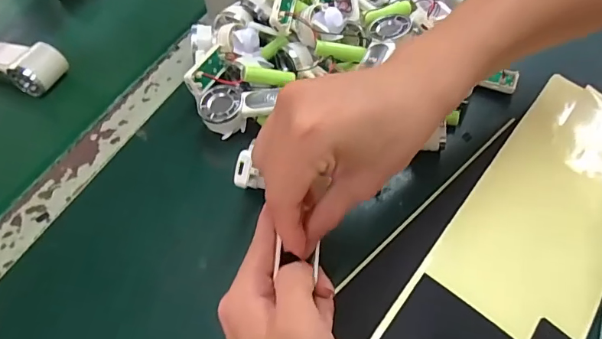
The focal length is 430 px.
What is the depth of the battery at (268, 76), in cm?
39.3
